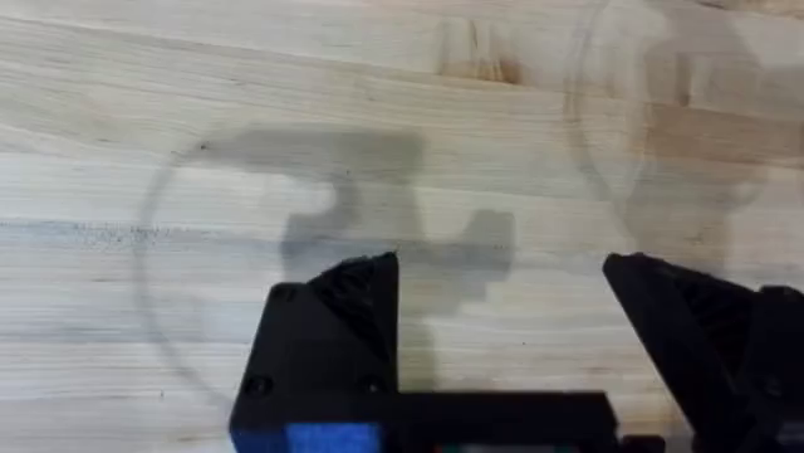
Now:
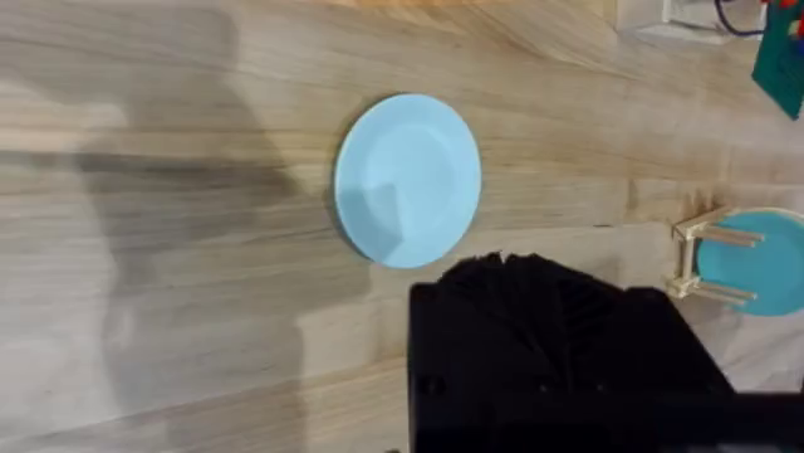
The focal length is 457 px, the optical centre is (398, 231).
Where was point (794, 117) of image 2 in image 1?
out of view
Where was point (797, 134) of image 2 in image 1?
out of view
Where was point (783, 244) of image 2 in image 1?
out of view
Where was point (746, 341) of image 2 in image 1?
out of view
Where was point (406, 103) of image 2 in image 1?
out of view
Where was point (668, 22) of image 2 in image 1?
out of view
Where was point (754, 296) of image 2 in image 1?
out of view
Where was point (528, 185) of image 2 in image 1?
out of view
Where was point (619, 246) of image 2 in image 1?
[740, 36]
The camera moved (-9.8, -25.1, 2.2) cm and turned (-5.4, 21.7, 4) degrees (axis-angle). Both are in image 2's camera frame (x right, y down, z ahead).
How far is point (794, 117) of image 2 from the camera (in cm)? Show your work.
In image 1: out of view, so can't triangulate
Depth ≈ 63.0 cm
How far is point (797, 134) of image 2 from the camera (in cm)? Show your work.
In image 1: out of view, so can't triangulate
Depth ≈ 65.1 cm
